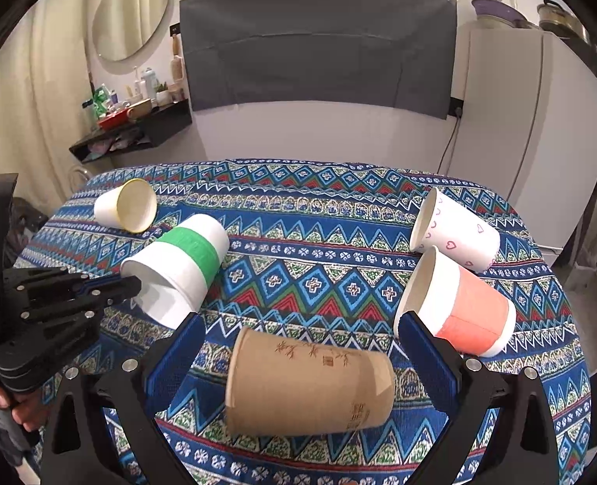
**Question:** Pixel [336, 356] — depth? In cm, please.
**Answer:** 11.9 cm

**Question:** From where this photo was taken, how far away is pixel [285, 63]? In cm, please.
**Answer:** 76.5 cm

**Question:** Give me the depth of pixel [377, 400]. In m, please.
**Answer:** 0.101 m

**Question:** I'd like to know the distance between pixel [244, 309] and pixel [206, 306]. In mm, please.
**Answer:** 37 mm

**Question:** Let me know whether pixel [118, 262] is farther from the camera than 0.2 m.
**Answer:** yep

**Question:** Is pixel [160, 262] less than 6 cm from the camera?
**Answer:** nope

